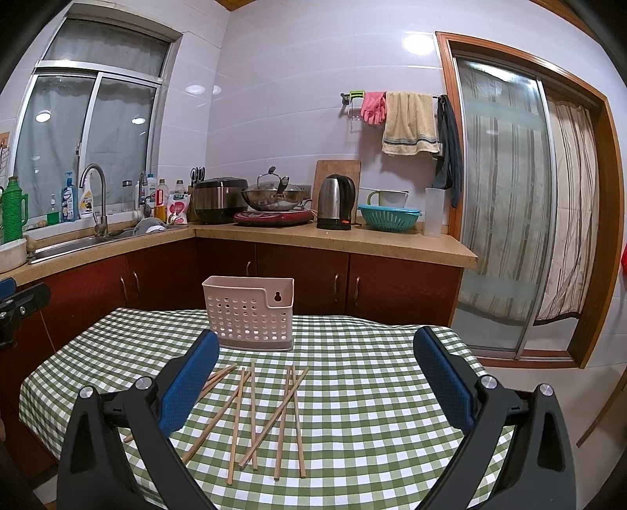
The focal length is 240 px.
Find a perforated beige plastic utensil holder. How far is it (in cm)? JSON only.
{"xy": [249, 312], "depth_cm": 46.1}
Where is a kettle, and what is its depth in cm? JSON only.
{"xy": [336, 199], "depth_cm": 96.6}
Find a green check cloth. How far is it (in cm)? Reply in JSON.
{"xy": [379, 439], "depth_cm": 26.9}
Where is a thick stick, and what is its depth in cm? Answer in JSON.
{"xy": [290, 394], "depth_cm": 35.7}
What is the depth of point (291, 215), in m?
1.054
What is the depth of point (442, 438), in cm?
25.0
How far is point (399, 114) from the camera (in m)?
1.004
